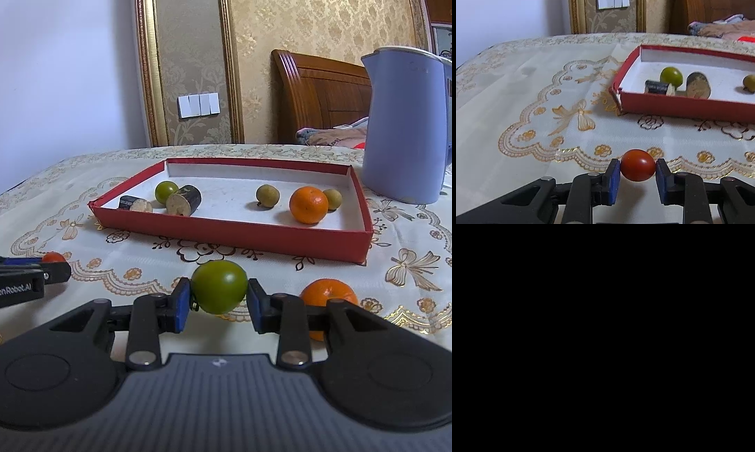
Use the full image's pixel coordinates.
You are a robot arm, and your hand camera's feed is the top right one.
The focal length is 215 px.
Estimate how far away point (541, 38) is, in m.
0.648
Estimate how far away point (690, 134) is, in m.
0.244
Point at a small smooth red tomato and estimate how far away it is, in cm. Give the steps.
Location: (638, 165)
Opposite edges: (637, 149), (637, 182)
Apparent size = 182 - 149 = 33 px
True size ≈ 2.4 cm
Distance from the camera = focal length · true size / apparent size = 215 · 2.4 / 33 = 15.6 cm
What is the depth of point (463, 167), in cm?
18.3
